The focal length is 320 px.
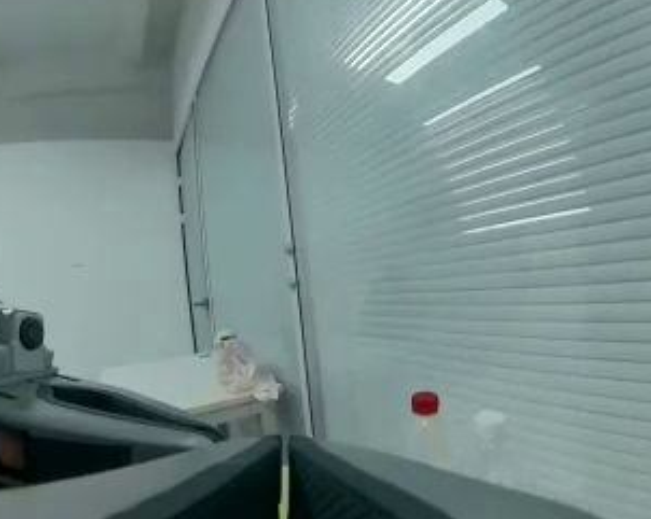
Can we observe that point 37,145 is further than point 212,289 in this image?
Yes

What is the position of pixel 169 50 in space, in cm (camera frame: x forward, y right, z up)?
(267.7, -146.4, 208.3)

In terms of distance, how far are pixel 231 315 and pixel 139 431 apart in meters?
1.46

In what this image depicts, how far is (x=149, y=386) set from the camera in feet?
3.42

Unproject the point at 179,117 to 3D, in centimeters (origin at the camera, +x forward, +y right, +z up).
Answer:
(235.1, -113.9, 116.5)

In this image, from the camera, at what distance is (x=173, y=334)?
8.201 feet

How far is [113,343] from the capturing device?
223.2 centimetres

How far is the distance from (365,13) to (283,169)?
0.47m

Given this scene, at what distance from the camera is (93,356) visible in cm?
213.5

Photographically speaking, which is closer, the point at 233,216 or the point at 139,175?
the point at 233,216

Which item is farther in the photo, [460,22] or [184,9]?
[184,9]

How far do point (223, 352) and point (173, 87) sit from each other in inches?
103.47

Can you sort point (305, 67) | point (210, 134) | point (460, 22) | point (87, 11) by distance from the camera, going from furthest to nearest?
point (87, 11), point (210, 134), point (305, 67), point (460, 22)

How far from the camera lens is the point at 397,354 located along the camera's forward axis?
0.63 meters

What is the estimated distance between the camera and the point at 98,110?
238.3 cm

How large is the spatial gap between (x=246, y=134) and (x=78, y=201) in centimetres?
202.0

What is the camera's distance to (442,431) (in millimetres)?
351

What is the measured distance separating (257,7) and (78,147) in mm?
2222

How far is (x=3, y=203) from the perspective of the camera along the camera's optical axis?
1.89 meters

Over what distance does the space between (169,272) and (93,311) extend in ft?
2.31

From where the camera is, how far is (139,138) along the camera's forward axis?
254.8 centimetres

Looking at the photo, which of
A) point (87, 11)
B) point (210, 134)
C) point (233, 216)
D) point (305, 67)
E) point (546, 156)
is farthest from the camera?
point (87, 11)

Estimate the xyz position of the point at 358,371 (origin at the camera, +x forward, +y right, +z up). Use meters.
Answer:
(0.739, 0.082, -0.262)
